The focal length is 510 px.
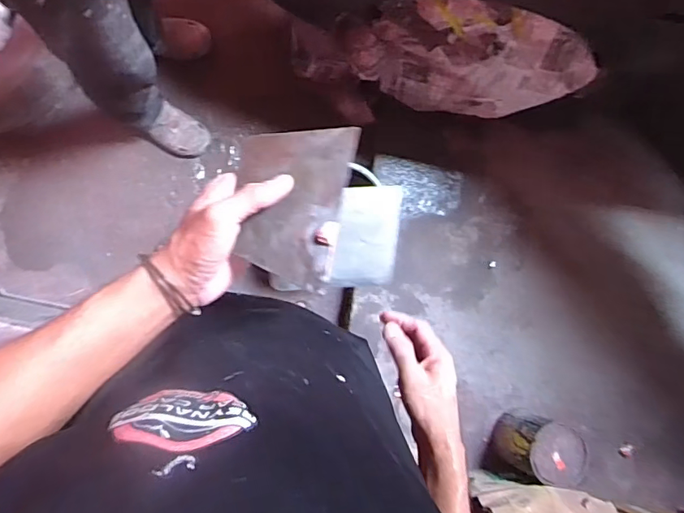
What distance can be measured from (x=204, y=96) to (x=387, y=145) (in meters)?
0.601

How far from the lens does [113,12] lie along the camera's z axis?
2.673 ft

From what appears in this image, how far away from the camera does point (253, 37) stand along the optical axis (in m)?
1.503

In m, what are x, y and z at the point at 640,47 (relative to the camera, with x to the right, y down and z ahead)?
(0.643, -0.451, 1.095)

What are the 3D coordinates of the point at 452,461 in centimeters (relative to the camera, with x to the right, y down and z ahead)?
(11.0, 20.4, 50.7)

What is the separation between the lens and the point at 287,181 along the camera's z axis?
427 mm

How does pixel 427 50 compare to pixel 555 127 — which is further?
pixel 555 127

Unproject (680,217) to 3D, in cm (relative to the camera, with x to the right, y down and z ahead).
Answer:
(85.7, -9.8, 128.7)

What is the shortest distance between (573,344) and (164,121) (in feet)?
4.037

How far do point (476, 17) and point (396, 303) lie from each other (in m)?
0.702

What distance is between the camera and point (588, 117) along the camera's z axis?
1.306 meters

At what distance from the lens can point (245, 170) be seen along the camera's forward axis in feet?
1.446

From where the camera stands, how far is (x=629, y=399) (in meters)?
1.303

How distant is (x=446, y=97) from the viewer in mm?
1356

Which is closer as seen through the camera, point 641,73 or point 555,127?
point 641,73

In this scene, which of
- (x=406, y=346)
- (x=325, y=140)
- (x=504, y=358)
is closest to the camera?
(x=325, y=140)

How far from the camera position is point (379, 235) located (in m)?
0.498

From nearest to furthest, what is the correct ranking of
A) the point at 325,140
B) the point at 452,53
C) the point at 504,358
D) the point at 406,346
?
the point at 325,140
the point at 406,346
the point at 452,53
the point at 504,358

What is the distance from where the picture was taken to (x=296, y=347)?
0.446 m

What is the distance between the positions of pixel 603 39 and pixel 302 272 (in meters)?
1.130

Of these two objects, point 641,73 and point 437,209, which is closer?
point 641,73

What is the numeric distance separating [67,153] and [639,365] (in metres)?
1.622

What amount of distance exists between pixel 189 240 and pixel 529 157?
4.229 ft
